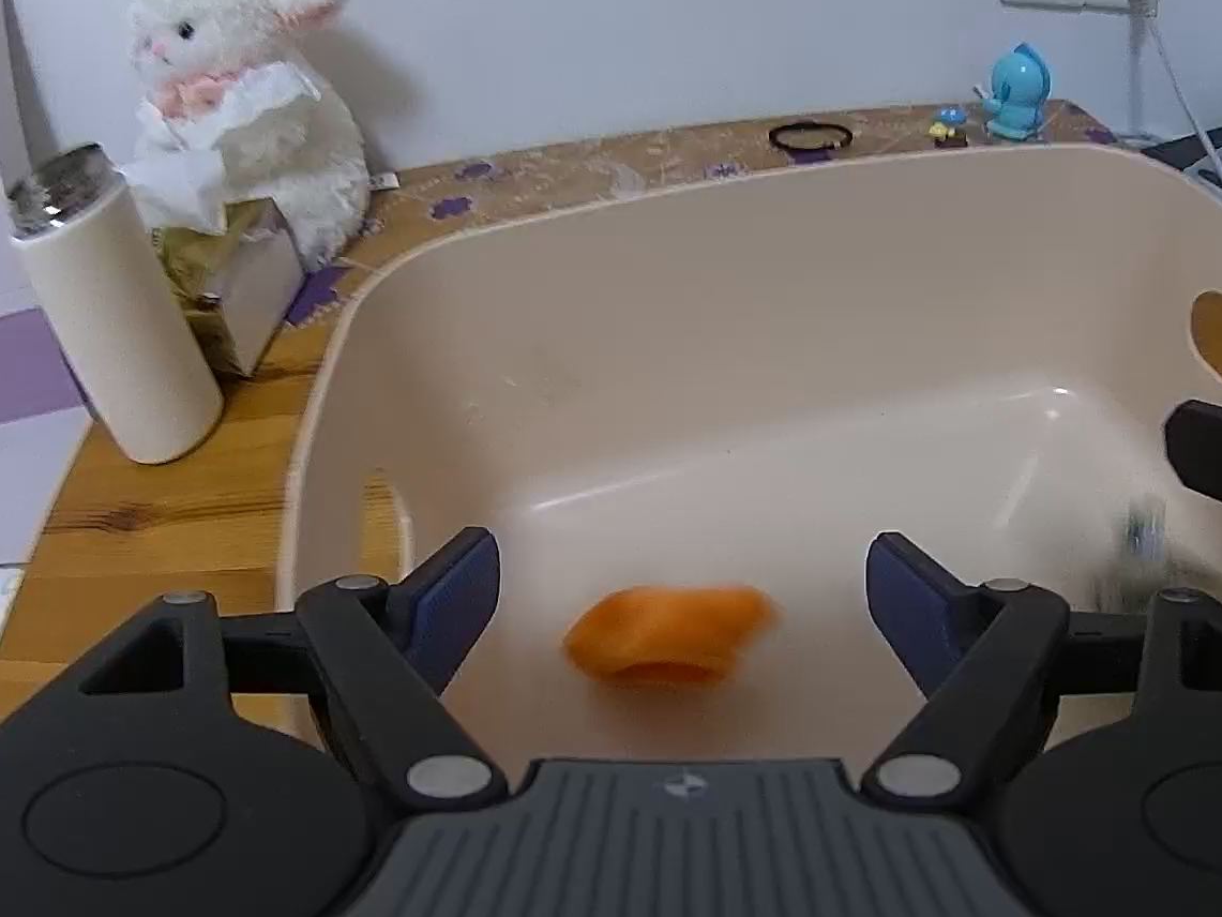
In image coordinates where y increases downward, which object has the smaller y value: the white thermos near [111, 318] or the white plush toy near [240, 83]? The white plush toy
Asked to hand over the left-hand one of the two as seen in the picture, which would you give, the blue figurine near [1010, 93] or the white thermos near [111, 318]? The white thermos
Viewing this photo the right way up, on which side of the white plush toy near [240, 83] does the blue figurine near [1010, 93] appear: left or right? Right
